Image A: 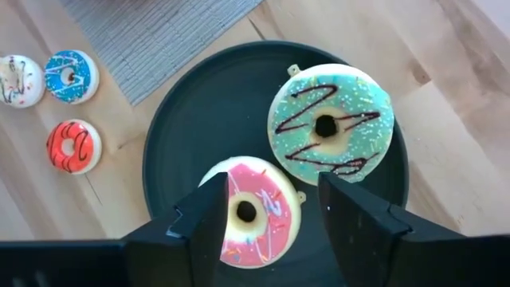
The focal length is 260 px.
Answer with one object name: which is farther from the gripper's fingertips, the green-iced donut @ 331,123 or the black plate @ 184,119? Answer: black plate
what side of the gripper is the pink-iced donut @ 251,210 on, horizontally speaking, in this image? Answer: left
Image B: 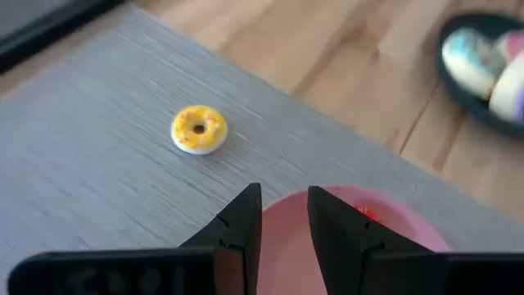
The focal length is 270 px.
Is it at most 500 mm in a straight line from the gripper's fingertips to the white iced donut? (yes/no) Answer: yes
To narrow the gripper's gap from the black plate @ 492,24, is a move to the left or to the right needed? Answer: right
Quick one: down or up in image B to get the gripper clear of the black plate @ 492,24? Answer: down
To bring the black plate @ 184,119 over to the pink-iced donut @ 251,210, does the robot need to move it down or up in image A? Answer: down
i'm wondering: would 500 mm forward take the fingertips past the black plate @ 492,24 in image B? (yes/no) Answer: yes
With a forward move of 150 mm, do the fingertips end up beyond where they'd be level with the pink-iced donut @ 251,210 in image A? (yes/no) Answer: yes
